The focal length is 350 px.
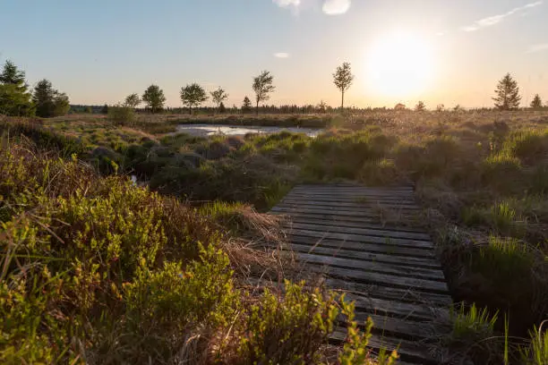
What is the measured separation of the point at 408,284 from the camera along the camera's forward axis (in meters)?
3.10

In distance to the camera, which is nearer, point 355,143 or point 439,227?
point 439,227

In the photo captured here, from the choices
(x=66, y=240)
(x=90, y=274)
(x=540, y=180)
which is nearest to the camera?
(x=90, y=274)

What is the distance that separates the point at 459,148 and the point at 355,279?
6.27 m

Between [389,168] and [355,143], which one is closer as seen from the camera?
[389,168]

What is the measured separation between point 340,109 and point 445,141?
43619 mm

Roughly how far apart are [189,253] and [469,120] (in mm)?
15833

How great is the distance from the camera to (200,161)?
948 cm

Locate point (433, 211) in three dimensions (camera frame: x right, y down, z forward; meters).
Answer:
(2.20, 0.40, 4.84)

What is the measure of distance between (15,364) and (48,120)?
30522 millimetres

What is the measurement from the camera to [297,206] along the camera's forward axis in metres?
5.75

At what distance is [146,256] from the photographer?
2.45 m

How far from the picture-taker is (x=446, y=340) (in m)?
2.29

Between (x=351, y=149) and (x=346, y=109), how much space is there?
1613 inches

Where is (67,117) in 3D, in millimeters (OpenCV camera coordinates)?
(-22519, -7083, 38250)

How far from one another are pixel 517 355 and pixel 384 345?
4.28 ft

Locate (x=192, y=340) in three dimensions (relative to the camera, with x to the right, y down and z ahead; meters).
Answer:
(-0.39, 0.76, 1.68)

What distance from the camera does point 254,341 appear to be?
62.0 inches

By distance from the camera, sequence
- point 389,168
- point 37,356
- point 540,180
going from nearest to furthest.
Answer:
point 37,356, point 540,180, point 389,168

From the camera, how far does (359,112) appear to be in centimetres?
4275

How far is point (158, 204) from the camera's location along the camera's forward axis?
317cm

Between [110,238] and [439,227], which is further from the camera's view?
[439,227]

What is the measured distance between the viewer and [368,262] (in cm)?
357
